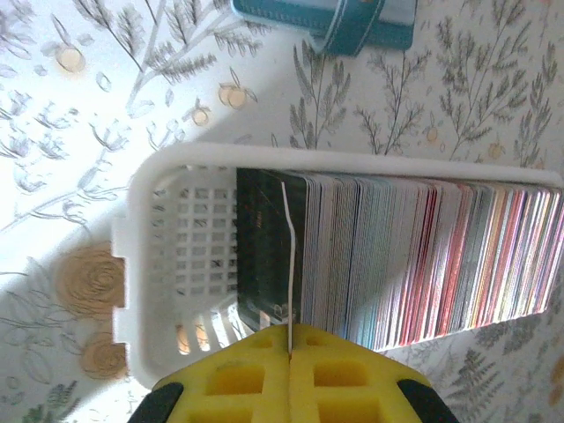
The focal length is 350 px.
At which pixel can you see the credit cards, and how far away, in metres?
[423,264], 0.167 metres

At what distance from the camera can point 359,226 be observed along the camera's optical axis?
144mm

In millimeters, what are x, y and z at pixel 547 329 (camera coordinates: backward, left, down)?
(-361, -279, 125)

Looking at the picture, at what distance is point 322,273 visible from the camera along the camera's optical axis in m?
0.142

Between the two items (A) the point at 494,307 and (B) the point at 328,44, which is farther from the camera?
(A) the point at 494,307

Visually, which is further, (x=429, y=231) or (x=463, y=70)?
(x=463, y=70)

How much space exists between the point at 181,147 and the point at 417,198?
0.339ft

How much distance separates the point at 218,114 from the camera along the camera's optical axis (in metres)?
0.164

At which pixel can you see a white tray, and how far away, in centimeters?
(167, 247), 16.7 centimeters

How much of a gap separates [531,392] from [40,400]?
1.530 ft

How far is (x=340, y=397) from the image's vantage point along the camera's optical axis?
58 millimetres

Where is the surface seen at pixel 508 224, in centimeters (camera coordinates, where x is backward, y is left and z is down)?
(-18.9, -12.5, 0.7)

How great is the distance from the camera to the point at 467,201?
17.0 centimetres

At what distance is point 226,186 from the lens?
173 millimetres

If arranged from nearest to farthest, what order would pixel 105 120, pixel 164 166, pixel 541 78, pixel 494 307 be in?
pixel 164 166, pixel 105 120, pixel 494 307, pixel 541 78

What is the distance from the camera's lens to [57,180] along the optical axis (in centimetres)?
14.3

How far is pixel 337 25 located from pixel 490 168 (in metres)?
0.118

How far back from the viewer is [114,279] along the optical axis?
0.534 feet

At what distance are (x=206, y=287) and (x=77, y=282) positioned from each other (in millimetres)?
60
